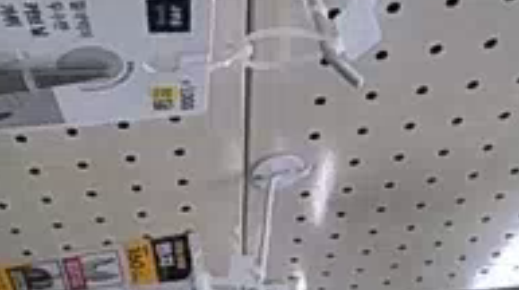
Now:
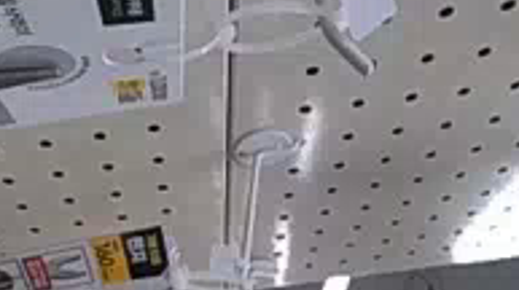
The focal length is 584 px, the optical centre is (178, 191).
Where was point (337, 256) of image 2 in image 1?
[348, 281]
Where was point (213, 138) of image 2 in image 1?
[232, 162]
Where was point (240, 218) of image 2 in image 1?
[257, 237]
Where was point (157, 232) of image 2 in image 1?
[183, 239]
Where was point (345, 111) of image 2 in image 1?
[351, 138]
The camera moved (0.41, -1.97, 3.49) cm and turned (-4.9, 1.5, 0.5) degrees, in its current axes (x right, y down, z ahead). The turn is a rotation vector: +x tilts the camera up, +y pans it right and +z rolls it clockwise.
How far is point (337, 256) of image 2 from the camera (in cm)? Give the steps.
Match in image 1: (348, 281)
Lens distortion: small
Corrected for the turn = (348, 281) rotated by (4.9, -1.5, -0.5) degrees = (331, 229)
Parallax in y = 229 - 256 = -27 px
Pixels from centre = 229 - 191 = 38 px
Depth = (focal length · move down - pixels from centre · move ahead) / parallax = (584 · (-1.97) - 38 · 3.49) / (-27) = (-1150.48 - 132.62) / (-27) = -1283.1 / (-27) = 47.5 cm
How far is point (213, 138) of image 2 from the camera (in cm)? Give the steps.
Match in image 1: (232, 162)
Lens distortion: small
Corrected for the turn = (232, 162) rotated by (4.9, -1.5, -0.5) degrees = (216, 111)
Parallax in y = 111 - 138 = -27 px
Pixels from centre = 111 - 191 = -80 px
Depth = (focal length · move down - pixels from centre · move ahead) / parallax = (584 · (-1.97) - (-80) · 3.49) / (-27) = (-1150.48 - (-279.2)) / (-27) = -871.28 / (-27) = 32.3 cm
